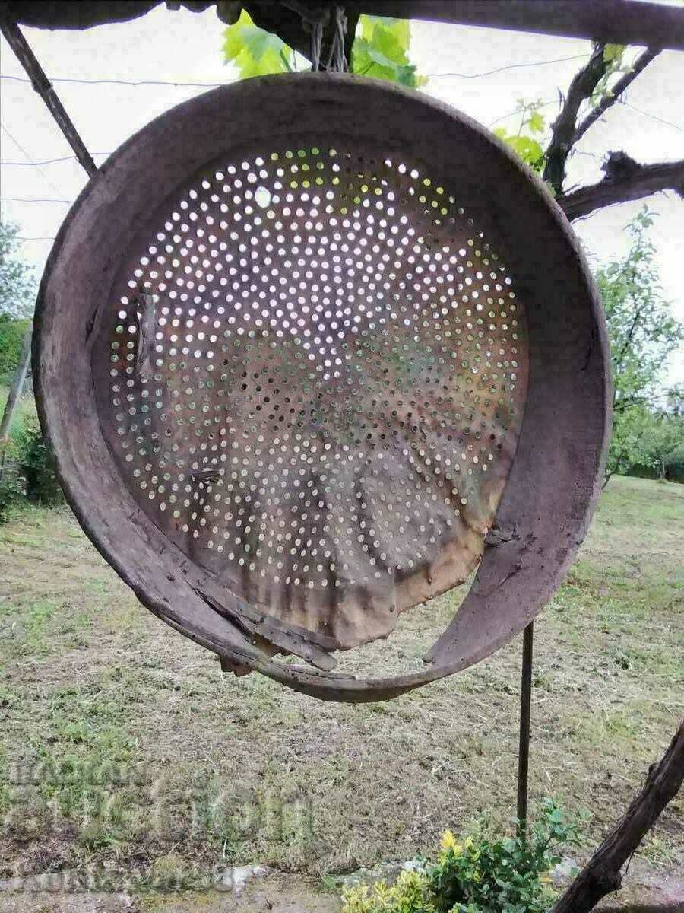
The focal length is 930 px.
Edge to edge, how wide is the antique wooden sieve near (325,374)? Answer: 19.6 inches.
Which is at a greater distance from the camera, the antique wooden sieve near (325,374) or the tree branch near (571,117)? Answer: The tree branch.
